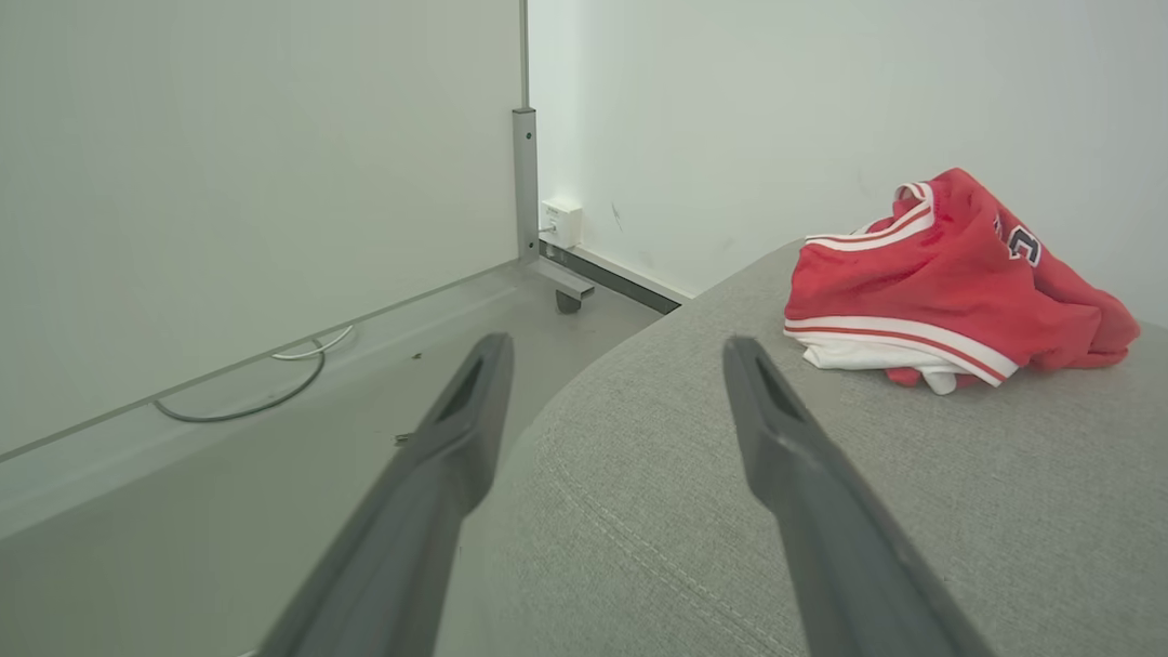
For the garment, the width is 7.4 inches.
